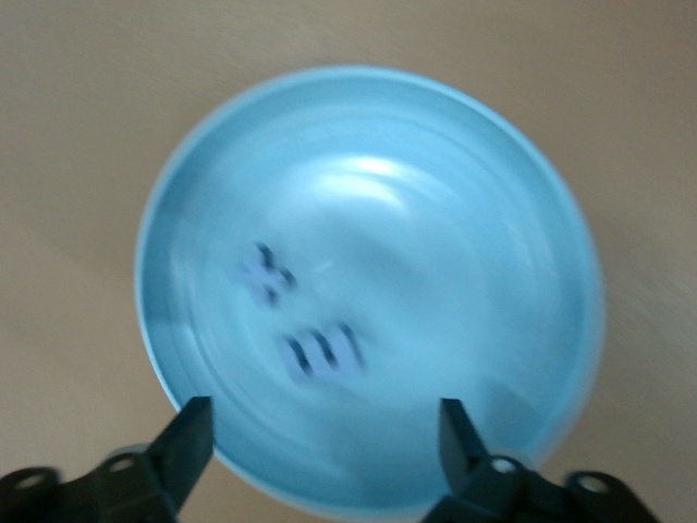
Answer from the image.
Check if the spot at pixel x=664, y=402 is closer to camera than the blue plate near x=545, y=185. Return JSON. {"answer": false}
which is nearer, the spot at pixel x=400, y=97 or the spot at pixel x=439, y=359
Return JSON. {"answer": "spot at pixel x=400, y=97"}
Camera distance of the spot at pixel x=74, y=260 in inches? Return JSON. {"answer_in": 9.1}
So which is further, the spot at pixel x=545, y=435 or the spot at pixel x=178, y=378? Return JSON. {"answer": "spot at pixel x=178, y=378"}
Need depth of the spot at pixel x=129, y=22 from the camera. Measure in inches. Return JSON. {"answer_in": 7.8}
